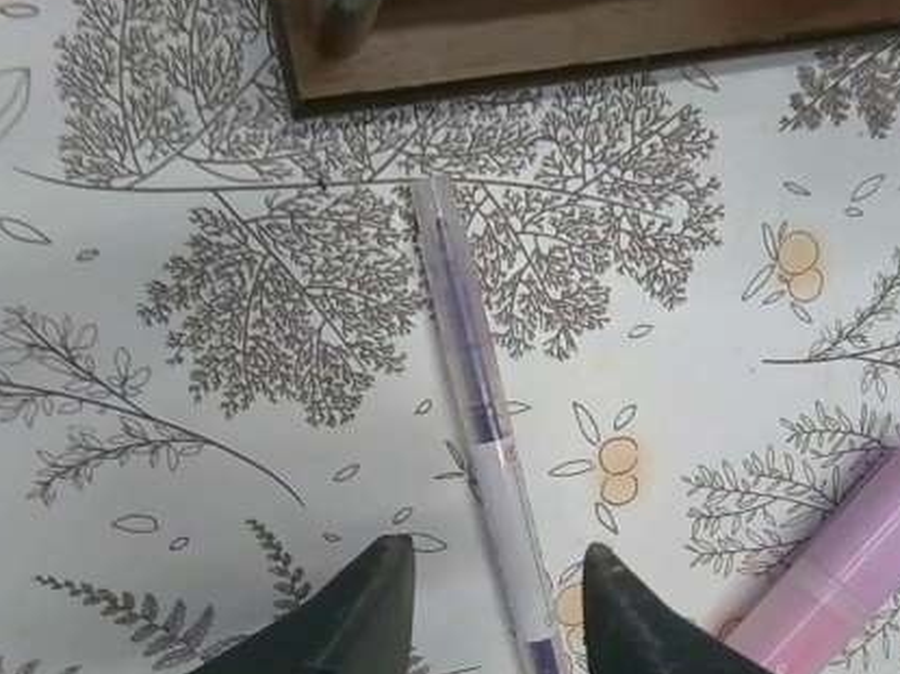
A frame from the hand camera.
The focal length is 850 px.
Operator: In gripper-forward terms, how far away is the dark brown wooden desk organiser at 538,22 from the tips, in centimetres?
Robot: The dark brown wooden desk organiser at 538,22 is 7.2 cm ahead.
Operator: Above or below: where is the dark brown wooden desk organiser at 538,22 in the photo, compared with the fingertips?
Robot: The dark brown wooden desk organiser at 538,22 appears above the fingertips in the photo.
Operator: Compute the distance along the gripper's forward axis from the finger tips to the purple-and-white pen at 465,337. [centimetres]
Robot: About 5.1 cm.
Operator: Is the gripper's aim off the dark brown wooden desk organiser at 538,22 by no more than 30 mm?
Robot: nope
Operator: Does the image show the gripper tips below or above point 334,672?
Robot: In the image, the gripper tips are above point 334,672.
